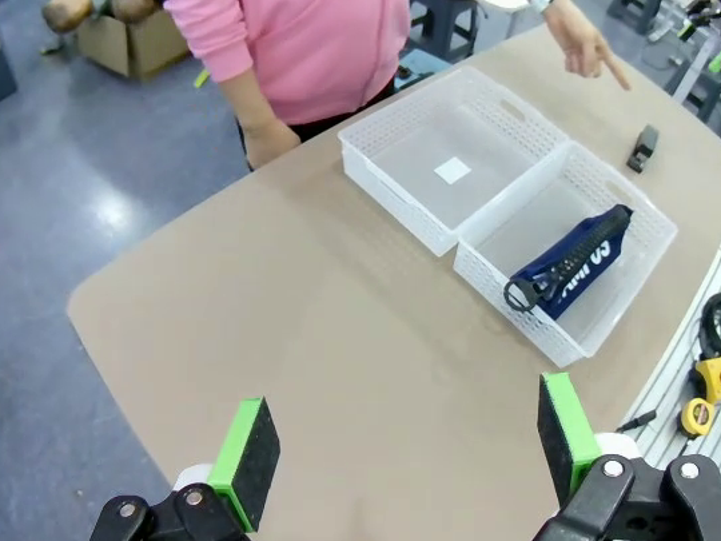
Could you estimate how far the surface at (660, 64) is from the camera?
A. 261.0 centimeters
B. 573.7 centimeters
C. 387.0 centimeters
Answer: A. 261.0 centimeters
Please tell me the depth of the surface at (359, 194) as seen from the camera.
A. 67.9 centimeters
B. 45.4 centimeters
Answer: A. 67.9 centimeters
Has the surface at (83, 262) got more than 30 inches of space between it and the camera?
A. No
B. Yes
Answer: B. Yes
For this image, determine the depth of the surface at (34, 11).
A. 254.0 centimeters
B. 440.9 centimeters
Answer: A. 254.0 centimeters
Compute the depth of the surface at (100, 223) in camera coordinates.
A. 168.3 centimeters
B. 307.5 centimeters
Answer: A. 168.3 centimeters
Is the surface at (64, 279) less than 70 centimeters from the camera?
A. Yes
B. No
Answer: B. No
